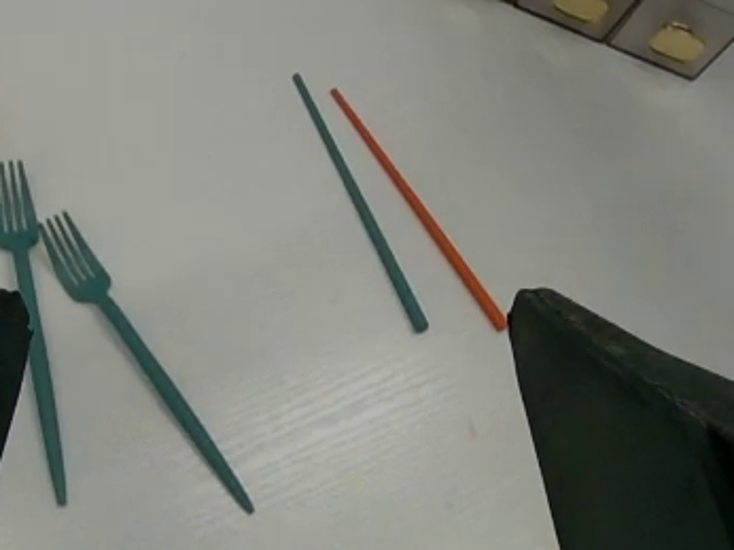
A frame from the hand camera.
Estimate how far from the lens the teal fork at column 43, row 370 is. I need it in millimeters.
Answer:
It's roughly 390 millimeters from the lens.
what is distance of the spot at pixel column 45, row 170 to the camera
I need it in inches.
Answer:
About 17.4 inches from the camera.
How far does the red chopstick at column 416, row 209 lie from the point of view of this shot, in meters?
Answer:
Approximately 0.512 meters.
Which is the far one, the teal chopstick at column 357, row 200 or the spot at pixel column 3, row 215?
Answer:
the teal chopstick at column 357, row 200
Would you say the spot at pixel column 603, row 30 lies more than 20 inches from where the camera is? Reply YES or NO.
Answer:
YES
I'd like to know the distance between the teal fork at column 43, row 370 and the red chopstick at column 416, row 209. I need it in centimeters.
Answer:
approx 23.8 centimeters
